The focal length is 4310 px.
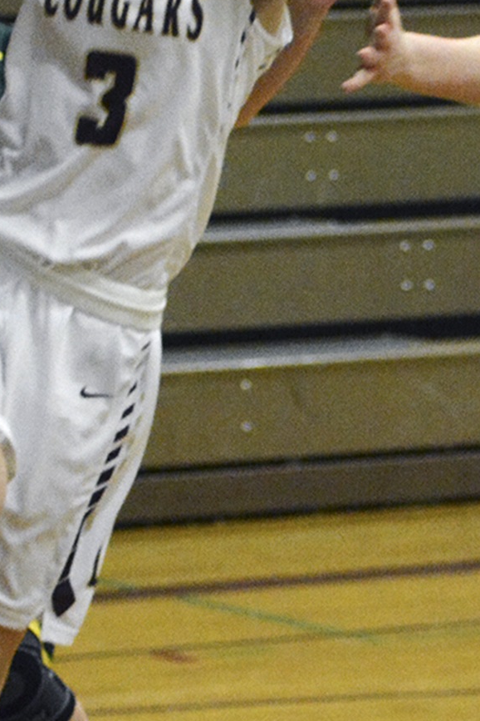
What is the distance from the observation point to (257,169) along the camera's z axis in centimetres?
1355

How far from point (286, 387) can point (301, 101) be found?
1814 millimetres

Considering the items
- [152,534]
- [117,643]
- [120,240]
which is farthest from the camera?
[152,534]

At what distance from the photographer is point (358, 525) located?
12.4 m

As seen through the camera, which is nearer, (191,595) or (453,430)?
(191,595)

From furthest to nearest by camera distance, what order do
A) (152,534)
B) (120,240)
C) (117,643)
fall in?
(152,534)
(117,643)
(120,240)

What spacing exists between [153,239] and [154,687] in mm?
4093

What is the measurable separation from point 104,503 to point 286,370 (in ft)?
24.1

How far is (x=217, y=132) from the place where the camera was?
5.22 meters

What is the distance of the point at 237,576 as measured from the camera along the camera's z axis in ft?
36.6

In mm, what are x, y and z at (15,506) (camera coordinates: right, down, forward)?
(-266, 173, 5090)

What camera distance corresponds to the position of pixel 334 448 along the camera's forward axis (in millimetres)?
12830

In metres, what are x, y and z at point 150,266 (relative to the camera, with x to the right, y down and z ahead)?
(-0.11, -0.11, 5.21)

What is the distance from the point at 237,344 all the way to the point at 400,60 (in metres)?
8.93

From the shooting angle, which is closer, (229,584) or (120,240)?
(120,240)

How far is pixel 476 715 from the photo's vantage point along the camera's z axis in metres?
8.64

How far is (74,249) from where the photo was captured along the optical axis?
5079 mm

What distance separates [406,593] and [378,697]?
1.80 meters

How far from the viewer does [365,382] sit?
12.8m

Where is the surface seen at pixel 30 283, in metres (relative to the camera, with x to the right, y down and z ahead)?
(-0.25, -0.09, 5.12)

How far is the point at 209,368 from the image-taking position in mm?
12540

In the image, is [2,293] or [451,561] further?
[451,561]

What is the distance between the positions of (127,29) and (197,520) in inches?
298
